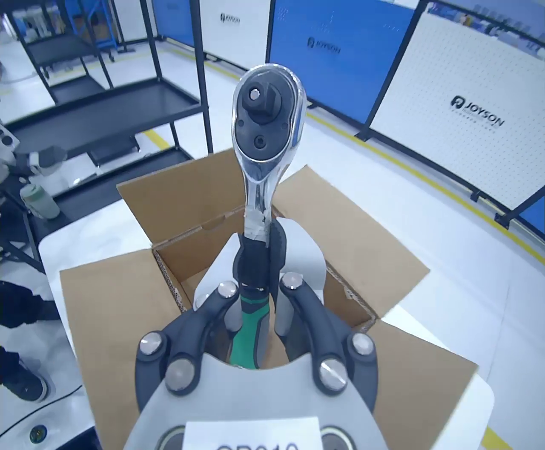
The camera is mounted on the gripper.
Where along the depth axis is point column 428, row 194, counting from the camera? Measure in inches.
68.5 inches
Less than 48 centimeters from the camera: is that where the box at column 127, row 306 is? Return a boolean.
true
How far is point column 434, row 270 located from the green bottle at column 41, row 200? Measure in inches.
80.1 inches
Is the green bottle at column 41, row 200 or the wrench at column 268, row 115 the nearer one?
the wrench
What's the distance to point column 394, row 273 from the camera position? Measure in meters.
0.323 meters
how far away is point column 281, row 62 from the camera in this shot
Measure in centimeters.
234.0 centimeters
